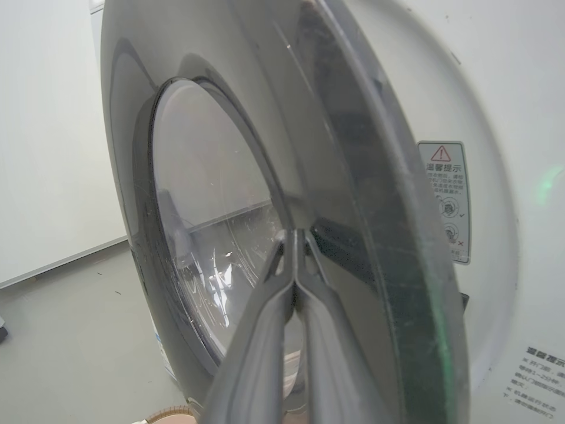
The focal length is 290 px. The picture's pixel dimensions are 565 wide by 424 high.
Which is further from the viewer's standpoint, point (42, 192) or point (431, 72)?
point (42, 192)

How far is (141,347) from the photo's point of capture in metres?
0.69

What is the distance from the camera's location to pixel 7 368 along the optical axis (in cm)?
61.1

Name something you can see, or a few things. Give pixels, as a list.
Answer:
- washing machine door (378, 248)

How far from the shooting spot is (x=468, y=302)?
180mm

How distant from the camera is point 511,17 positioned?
117 mm

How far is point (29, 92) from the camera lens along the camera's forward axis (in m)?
0.76

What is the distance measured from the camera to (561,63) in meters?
0.11

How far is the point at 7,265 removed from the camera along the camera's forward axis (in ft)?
2.77

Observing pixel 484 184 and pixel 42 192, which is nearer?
pixel 484 184

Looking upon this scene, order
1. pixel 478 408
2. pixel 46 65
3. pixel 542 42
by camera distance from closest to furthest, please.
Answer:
pixel 542 42 < pixel 478 408 < pixel 46 65

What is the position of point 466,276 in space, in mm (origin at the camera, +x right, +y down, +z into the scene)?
(113, 40, 177)

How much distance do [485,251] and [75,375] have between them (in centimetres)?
79.1

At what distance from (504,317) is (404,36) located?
162 mm

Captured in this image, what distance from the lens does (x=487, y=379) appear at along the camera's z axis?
170mm

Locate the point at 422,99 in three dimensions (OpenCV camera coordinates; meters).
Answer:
(0.079, -0.063, 0.161)

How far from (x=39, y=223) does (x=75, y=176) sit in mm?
177

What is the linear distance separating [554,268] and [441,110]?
96 millimetres
